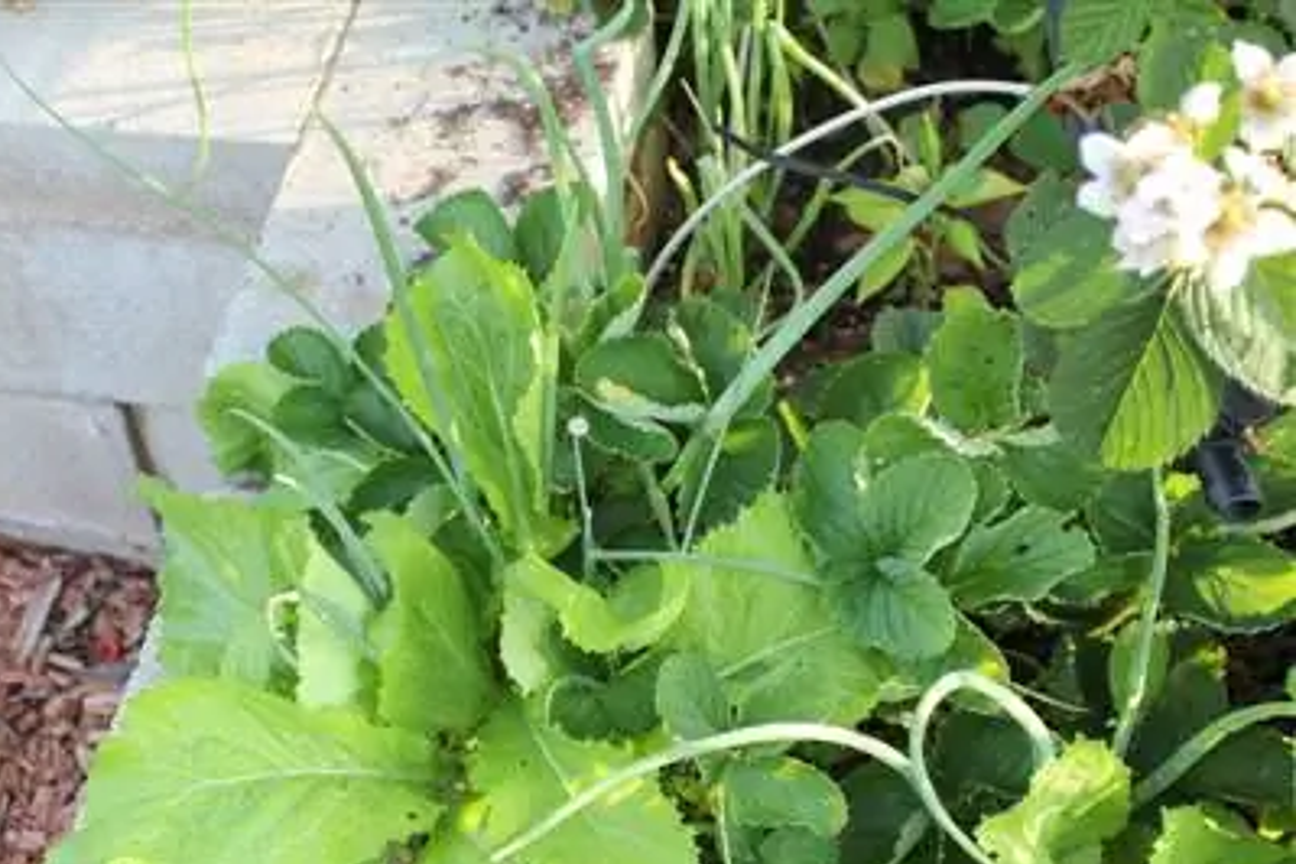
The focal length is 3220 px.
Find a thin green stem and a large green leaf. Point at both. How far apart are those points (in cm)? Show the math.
Thin green stem: pixel (274, 280), depth ≈ 217.0 cm
Large green leaf: pixel (248, 794), depth ≈ 193.4 cm
Offset in the image plane ≈ 32.7 cm
Depth offset = 217.0 − 193.4 = 23.6 cm
Total distance = √(offset in the image plane² + depth offset²) = √(32.7² + 23.6²) = 40.3 cm
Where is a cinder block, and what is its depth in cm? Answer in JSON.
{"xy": [40, 300], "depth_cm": 267.6}
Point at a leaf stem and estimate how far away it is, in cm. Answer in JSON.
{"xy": [849, 267], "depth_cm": 191.2}
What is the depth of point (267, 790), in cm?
194.0
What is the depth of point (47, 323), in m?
2.705
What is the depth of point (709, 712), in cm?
193.4
